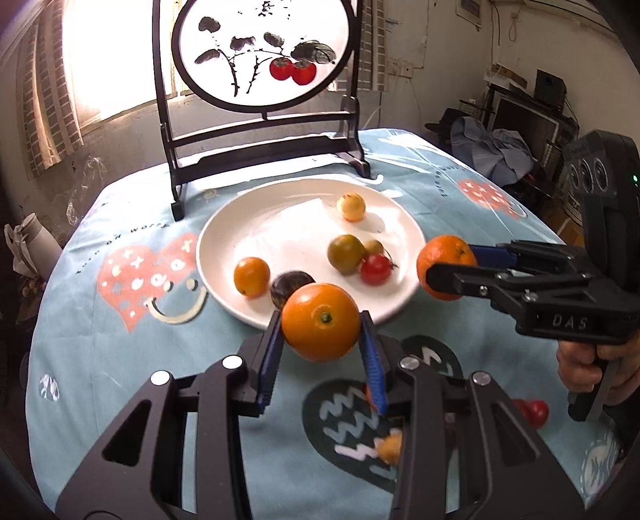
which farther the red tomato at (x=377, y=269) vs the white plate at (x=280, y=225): white plate
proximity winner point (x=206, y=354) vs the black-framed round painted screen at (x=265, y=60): point (x=206, y=354)
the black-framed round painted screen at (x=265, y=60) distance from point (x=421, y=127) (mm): 1160
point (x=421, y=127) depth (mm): 1168
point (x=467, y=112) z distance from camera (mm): 1094
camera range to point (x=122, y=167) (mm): 739
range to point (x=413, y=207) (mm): 365
